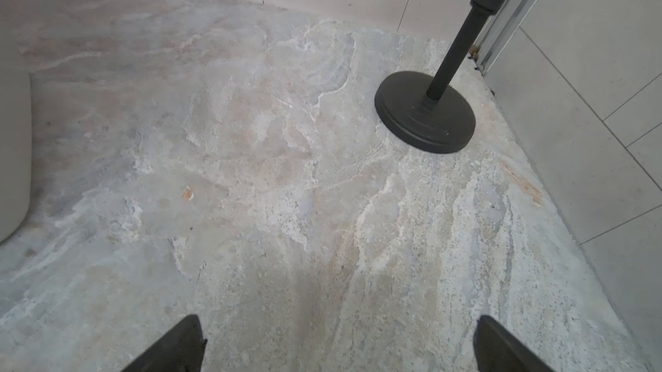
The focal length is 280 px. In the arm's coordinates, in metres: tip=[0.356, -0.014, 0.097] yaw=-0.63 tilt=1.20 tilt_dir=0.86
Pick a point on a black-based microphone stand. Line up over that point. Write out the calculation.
Black-based microphone stand: pixel (425, 113)
Where the gripper would land: (305, 370)
Gap right in the picture ≈ 0.106 m
Gap up in the picture ≈ 0.207 m
Picture right, in the arm's axes = (cos(yaw), sin(yaw)) = (cos(-0.63), sin(-0.63)) = (0.808, -0.589)
Picture up, in the arm's axes = (-sin(yaw), cos(yaw)) = (0.589, 0.808)
Move = gap right × picture right + gap up × picture up = 0.106 × (0.808, -0.589) + 0.207 × (0.589, 0.808) = (0.208, 0.105) m
Target = tip + move = (0.356, -0.014) + (0.208, 0.105) = (0.564, 0.091) m
Length of the move = √(0.208² + 0.105²) = 0.233 m
Lined up to begin with (within 0.02 m)? 0.233 ≥ 0.02, so no
